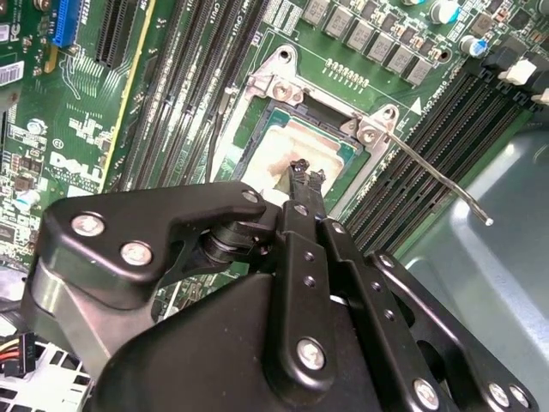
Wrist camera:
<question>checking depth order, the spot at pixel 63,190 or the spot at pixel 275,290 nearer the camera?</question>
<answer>the spot at pixel 275,290</answer>
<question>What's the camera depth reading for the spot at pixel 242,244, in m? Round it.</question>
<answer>0.11 metres</answer>
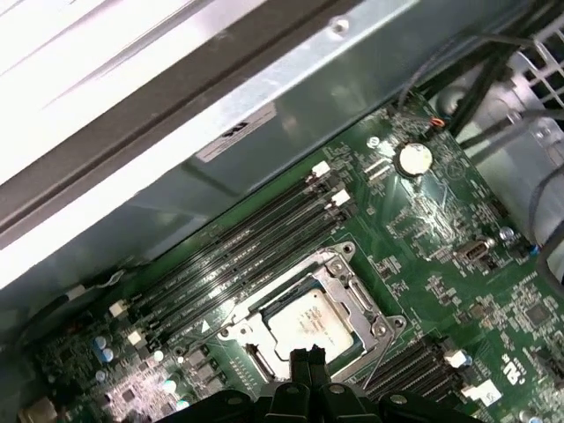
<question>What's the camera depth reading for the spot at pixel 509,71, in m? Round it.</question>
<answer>0.23 metres</answer>
